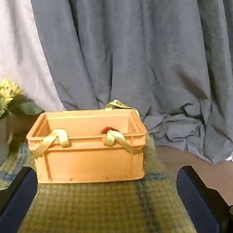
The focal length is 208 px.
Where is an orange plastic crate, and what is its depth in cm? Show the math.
Location: (89, 153)
Opposite edges: (29, 149), (145, 144)
Span in the image = √((145 - 29)² + (149 - 144)²) = 116 px
Physical span ≈ 28.0 cm
Distance from the camera = focal length × physical span / span in the image = 208 × 28.0 / 116 = 50.2 cm
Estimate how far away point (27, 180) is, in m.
0.099
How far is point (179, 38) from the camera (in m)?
0.547
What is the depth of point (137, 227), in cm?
37.3
